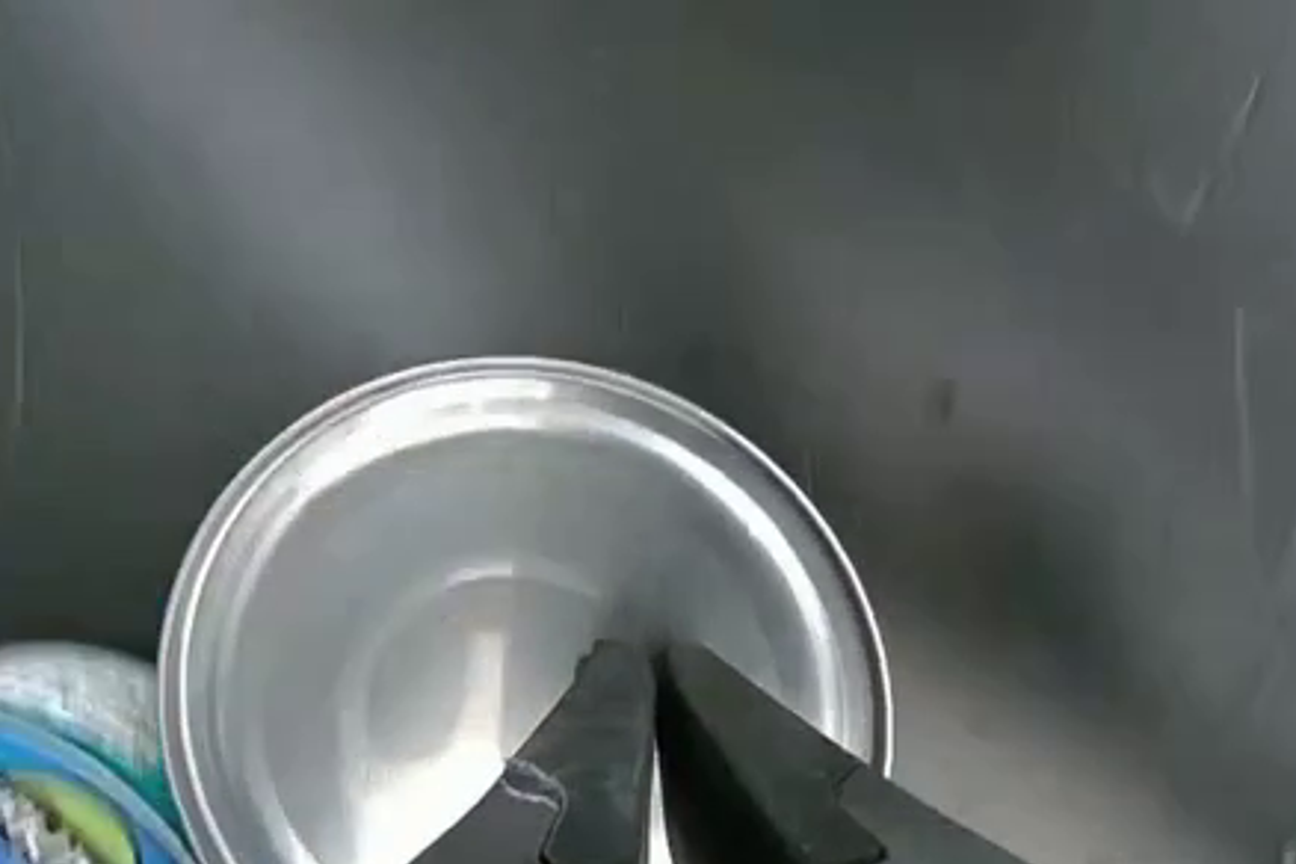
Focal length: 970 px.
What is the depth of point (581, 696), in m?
0.09
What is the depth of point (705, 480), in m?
0.13
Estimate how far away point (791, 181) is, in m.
0.13
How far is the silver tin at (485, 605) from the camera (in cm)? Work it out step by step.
True size ≈ 9.1 cm
Opposite edges: (165, 678), (823, 529)
Size in the image = √((823 - 165)² + (678 - 529)²) = 675 px
Depth = focal length · true size / size in the image = 970 · 9.1 / 675 = 13.1 cm
